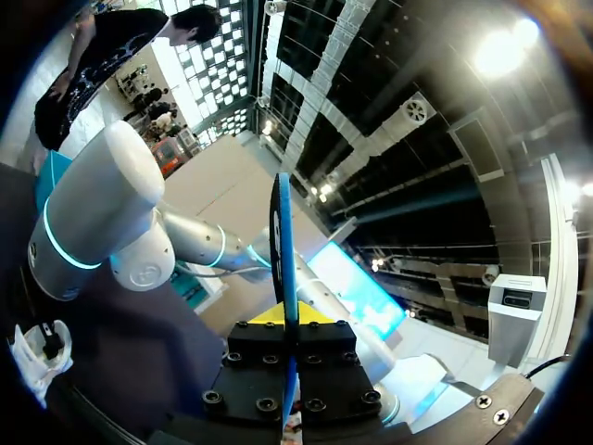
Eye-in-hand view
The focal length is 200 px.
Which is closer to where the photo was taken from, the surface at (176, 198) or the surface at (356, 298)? The surface at (356, 298).
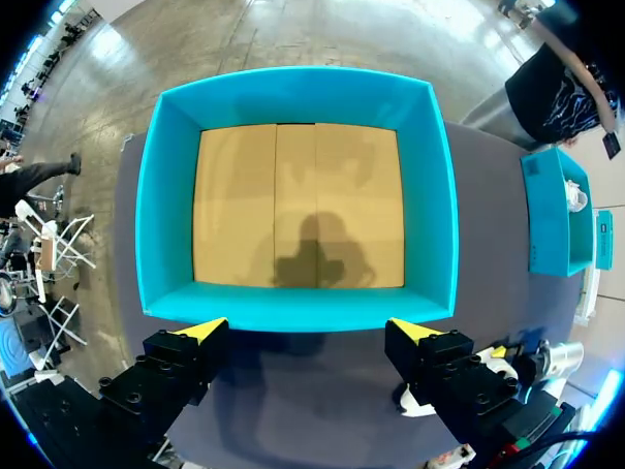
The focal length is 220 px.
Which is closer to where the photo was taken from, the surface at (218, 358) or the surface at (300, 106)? The surface at (218, 358).
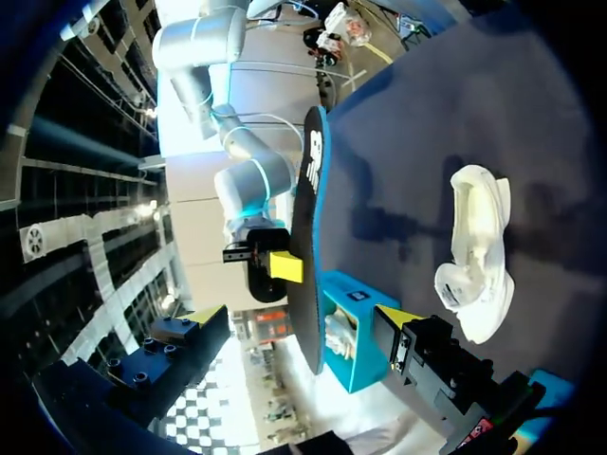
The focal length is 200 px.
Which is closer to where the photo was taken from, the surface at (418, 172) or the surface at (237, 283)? The surface at (418, 172).
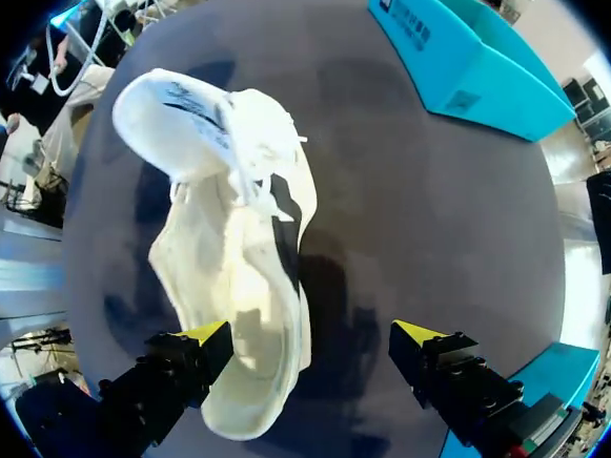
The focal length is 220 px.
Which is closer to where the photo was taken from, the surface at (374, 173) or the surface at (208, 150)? The surface at (208, 150).
